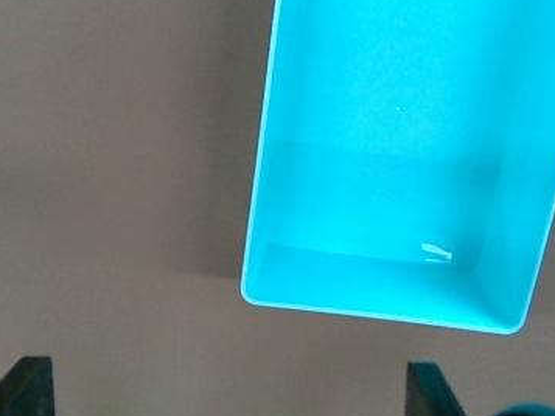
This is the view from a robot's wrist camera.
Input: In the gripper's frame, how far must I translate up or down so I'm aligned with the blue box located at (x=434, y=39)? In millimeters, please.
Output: up 119 millimetres
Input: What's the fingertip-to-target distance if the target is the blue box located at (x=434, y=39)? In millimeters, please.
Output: 440 millimetres
